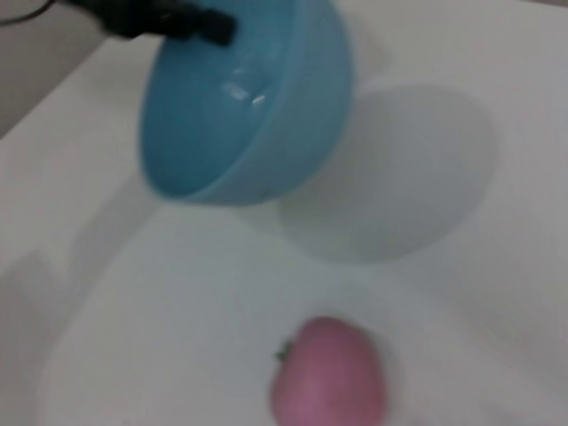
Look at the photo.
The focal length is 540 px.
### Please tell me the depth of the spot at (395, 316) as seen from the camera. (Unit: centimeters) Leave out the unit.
29.2

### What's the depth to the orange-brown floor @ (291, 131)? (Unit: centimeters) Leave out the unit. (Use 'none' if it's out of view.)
none

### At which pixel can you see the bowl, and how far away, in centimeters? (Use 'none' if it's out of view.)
(240, 115), 36.0 cm

